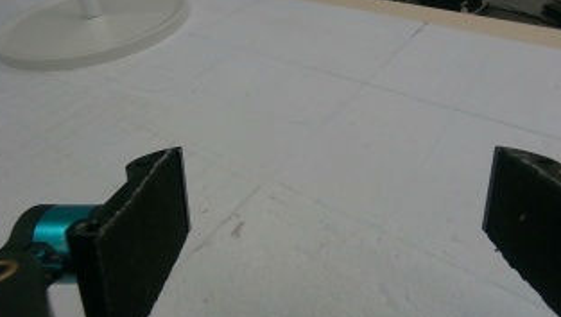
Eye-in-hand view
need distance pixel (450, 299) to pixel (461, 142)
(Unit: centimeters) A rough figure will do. 11 centimeters
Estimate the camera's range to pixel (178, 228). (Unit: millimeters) 97 millimeters
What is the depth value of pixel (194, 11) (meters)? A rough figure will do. 0.45 meters
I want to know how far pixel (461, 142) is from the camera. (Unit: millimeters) 241 millimeters
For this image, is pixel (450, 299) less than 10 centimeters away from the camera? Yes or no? no
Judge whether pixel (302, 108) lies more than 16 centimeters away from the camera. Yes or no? yes
